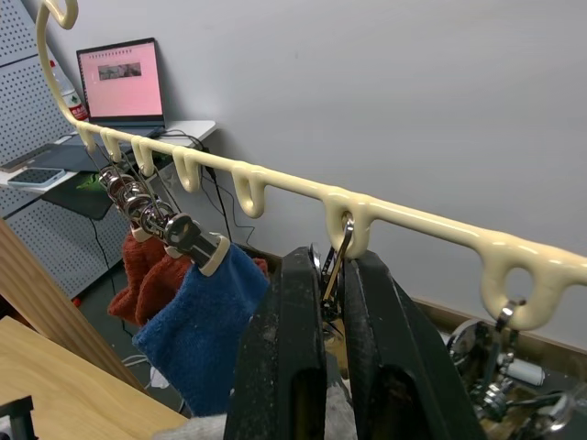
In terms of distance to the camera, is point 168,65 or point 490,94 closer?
point 490,94

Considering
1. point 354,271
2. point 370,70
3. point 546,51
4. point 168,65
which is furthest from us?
point 168,65

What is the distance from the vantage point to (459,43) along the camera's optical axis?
2.033ft

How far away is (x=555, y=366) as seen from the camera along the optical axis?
900mm

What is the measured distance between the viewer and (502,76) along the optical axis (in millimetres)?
613

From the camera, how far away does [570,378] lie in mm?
883

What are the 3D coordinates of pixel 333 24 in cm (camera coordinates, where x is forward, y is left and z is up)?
(72.3, -7.8, 39.0)

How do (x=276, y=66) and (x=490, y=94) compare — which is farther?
(x=276, y=66)

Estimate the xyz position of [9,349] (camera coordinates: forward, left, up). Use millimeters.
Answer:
(435, 351, -164)

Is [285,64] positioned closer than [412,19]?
No

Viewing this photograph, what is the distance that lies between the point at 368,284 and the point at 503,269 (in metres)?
0.029

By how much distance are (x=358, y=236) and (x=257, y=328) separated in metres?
0.035

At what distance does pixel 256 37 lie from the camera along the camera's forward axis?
0.834 metres

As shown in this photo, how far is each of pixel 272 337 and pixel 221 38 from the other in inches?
37.84

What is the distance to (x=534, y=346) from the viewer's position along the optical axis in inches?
35.45

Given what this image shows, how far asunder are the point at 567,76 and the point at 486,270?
26.32 inches

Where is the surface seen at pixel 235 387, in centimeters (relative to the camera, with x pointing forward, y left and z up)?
(6.1, 1.0, -2.9)

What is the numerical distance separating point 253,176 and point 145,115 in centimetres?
109.6

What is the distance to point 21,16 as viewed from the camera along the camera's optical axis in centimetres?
109.7

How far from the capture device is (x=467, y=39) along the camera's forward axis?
24.02 inches

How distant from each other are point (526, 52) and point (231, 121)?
0.719 meters

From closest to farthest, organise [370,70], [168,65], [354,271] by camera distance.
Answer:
[354,271], [370,70], [168,65]

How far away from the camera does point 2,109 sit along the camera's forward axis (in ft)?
3.630
